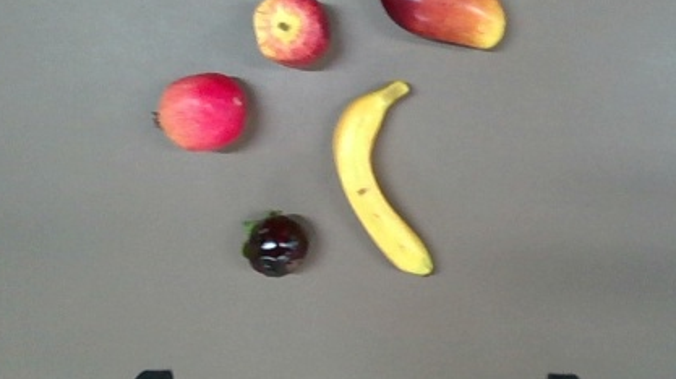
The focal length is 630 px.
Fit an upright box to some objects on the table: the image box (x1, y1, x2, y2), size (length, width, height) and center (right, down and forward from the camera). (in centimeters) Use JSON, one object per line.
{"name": "red apple", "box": [154, 73, 248, 151], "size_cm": [7.7, 6.8, 6.7], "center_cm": [-12.2, -7.5, 61.1]}

